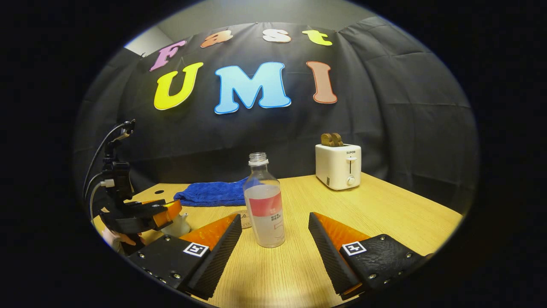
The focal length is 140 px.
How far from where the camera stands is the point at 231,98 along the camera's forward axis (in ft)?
1.805

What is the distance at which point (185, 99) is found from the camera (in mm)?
523

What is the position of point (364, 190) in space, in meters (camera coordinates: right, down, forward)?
(0.296, 0.121, 0.364)

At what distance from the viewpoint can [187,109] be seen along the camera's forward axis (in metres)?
0.537

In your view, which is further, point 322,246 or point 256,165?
point 256,165

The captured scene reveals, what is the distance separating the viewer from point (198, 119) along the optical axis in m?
0.552

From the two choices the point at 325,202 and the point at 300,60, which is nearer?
the point at 325,202

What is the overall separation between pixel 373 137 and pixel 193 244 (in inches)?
32.60

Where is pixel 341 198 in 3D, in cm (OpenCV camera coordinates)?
(20.1, 13.4, 35.6)

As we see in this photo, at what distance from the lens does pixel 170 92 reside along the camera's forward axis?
0.497 metres

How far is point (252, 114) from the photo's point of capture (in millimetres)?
570

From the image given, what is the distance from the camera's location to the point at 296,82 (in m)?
0.560

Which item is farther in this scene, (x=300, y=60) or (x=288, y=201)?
(x=300, y=60)

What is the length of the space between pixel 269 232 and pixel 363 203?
271mm

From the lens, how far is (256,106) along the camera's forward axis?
565mm

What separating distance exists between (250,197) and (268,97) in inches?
21.10

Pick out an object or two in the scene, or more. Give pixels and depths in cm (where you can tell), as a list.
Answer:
- water bottle [264, 207]
- white toaster [338, 166]: 38.3 cm

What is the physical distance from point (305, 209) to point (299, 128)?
0.406 meters
